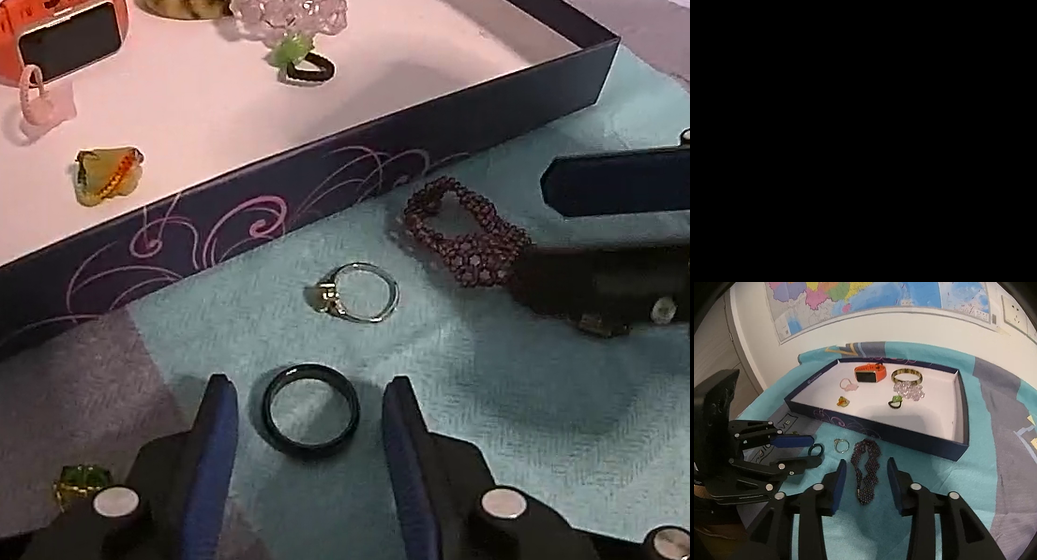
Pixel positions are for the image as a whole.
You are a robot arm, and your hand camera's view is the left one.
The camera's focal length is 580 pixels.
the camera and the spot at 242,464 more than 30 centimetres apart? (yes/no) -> no
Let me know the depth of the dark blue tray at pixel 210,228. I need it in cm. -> approx. 13.7 centimetres
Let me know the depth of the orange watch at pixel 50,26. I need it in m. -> approx. 0.177 metres
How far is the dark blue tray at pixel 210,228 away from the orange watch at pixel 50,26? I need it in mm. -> approx. 117 millimetres
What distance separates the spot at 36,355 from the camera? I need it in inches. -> approx. 5.1 inches
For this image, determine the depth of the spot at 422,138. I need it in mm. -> approx. 161 millimetres
